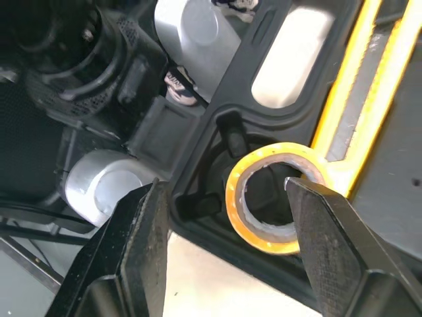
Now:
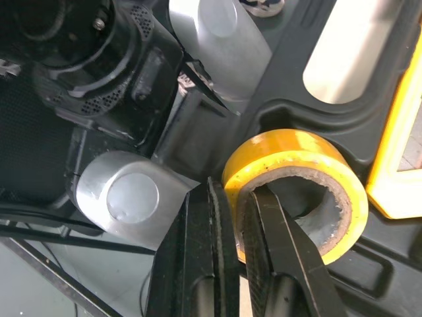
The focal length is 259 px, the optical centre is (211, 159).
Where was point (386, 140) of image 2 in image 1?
[316, 137]
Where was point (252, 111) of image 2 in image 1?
[209, 114]
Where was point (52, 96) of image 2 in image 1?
[44, 99]
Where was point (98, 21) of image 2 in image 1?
[86, 31]
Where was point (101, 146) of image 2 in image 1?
[90, 145]
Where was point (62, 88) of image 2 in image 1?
[54, 92]
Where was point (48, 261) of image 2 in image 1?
[37, 260]
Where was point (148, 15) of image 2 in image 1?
[134, 25]
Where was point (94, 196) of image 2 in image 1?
[82, 191]
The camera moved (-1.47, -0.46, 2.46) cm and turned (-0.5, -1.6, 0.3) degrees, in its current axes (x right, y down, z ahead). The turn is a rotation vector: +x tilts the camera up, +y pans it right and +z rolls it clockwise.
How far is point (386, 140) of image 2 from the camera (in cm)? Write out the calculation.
In image 1: (316, 137)
Lens distortion: small
Without the rotation = (316, 137) rotated by (0.5, 1.6, -0.3) degrees = (324, 134)
Parallax in x = 324 - 386 = -62 px
Pixels from centre = 324 - 211 = 113 px
Depth = (focal length × move right - pixels from centre × move ahead) / parallax = (259 × (-1.47) - 113 × 2.46) / (-62) = (-380.73 - 277.98) / (-62) = -658.71 / (-62) = 10.6 cm
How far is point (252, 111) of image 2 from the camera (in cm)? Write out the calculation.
In image 1: (209, 114)
Lens distortion: small
Without the rotation = (209, 114) rotated by (0.5, 1.6, -0.3) degrees = (216, 112)
Parallax in x = 216 - 252 = -36 px
Pixels from centre = 216 - 211 = 5 px
Depth = (focal length × move right - pixels from centre × move ahead) / parallax = (259 × (-1.47) - 5 × 2.46) / (-36) = (-380.73 - 12.3) / (-36) = -393.03 / (-36) = 10.9 cm
